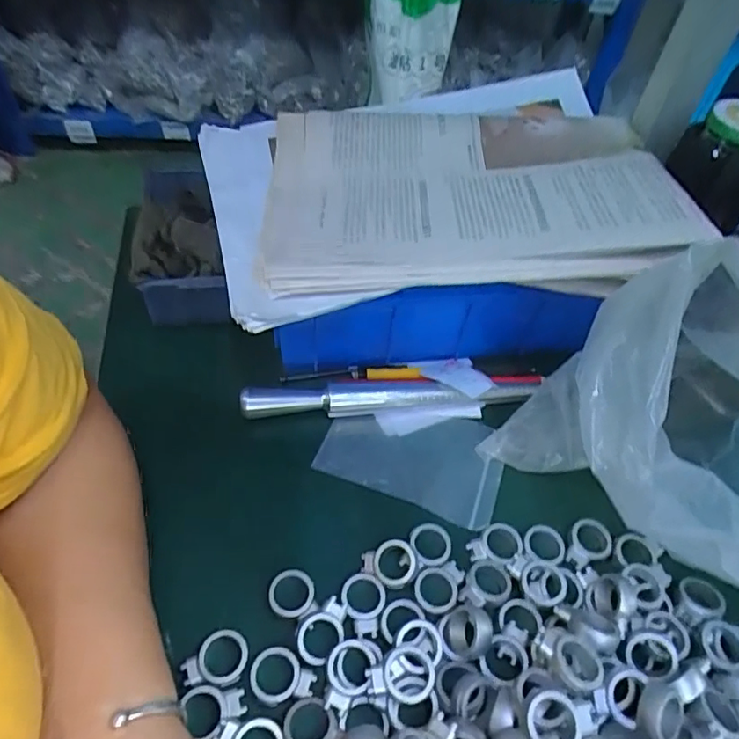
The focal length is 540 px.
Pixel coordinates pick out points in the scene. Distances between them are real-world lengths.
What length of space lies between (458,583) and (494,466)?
0.089 metres

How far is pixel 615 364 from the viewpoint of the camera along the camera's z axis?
279 millimetres

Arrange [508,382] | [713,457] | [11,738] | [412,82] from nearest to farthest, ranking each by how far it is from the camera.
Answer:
[11,738]
[713,457]
[508,382]
[412,82]

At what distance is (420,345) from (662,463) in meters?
0.199

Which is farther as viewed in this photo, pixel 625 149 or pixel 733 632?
pixel 625 149

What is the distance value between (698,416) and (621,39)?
146.8cm

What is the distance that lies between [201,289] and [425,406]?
0.185 meters

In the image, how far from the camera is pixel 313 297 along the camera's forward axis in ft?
1.090

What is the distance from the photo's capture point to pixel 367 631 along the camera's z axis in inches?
11.98

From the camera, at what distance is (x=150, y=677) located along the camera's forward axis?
24.5cm

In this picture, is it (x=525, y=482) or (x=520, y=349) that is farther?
(x=520, y=349)

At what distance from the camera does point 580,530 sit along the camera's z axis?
1.140 feet

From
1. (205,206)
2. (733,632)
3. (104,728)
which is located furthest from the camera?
(205,206)

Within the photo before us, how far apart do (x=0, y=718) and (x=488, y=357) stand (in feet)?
1.170

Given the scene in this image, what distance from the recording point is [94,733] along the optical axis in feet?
0.733

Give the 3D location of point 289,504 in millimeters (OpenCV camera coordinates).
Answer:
(-53, 89, 359)

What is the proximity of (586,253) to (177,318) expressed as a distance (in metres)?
0.296

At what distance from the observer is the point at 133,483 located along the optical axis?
321mm

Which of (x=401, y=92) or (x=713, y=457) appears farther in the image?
(x=401, y=92)

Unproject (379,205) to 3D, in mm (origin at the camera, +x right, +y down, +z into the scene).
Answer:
(7, -109, 361)

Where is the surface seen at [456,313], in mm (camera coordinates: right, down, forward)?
(60, -39, 379)

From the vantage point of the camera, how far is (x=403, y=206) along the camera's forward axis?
36.3 centimetres

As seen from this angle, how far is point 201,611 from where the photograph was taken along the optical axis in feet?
1.058
